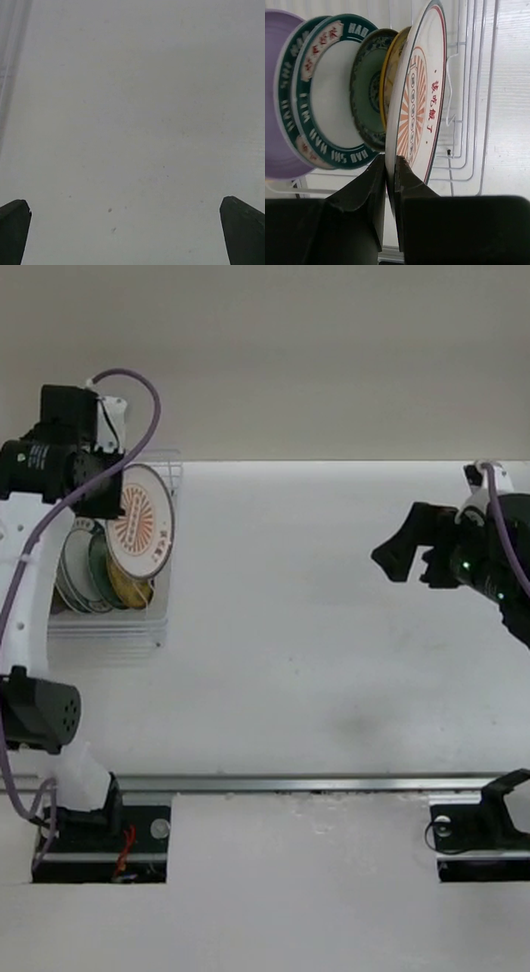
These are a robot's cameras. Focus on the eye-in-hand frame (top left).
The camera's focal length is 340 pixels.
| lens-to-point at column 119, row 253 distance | 443 millimetres. |
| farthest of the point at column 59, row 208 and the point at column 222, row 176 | The point at column 59, row 208. |
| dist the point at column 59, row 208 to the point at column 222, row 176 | 243 millimetres. |
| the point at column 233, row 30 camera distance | 455 millimetres. |
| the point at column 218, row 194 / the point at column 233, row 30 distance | 217 millimetres. |
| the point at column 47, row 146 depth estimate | 535 millimetres. |
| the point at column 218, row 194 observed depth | 410 millimetres. |
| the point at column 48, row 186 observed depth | 517 millimetres. |
